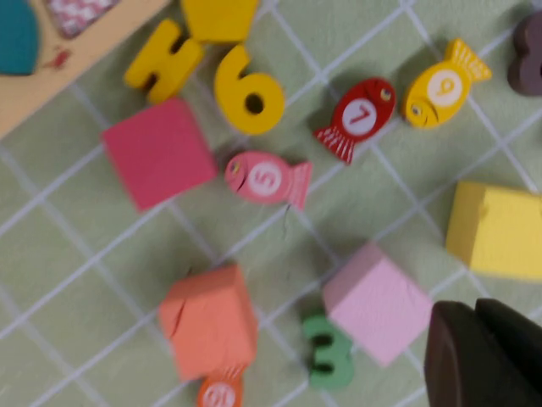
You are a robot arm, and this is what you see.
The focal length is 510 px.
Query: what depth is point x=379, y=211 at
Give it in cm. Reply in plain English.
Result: It's about 25.6cm away.
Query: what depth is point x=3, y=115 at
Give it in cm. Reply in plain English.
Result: It's about 25.5cm away.
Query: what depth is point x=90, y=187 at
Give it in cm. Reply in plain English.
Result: It's about 25.9cm away.
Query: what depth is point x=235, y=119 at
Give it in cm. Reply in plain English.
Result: It's about 23.7cm away.
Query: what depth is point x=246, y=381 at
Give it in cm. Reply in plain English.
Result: It's about 26.9cm away.
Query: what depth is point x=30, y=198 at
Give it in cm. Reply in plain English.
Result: It's about 26.0cm away.
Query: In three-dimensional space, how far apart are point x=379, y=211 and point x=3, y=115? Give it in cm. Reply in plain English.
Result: ~19.1cm
